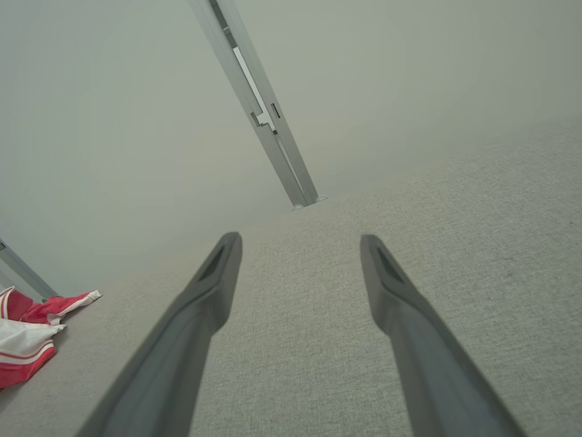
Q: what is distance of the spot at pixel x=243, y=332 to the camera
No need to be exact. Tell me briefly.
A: Measured from the camera, the spot at pixel x=243, y=332 is 0.29 m away.
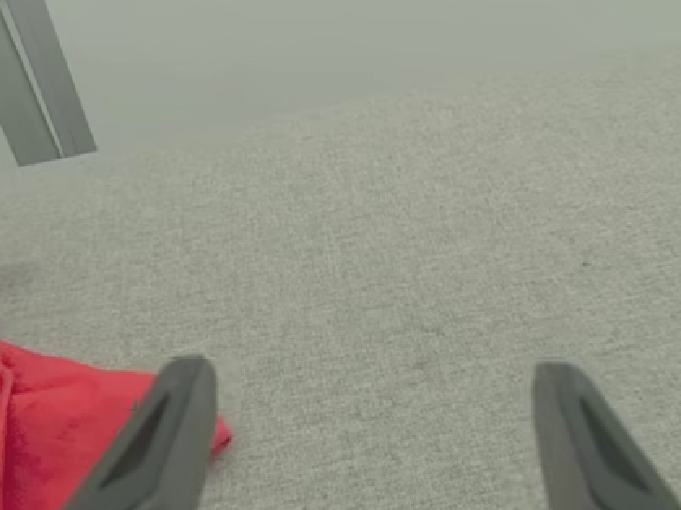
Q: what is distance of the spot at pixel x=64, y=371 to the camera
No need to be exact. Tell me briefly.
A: Measured from the camera, the spot at pixel x=64, y=371 is 0.24 m away.
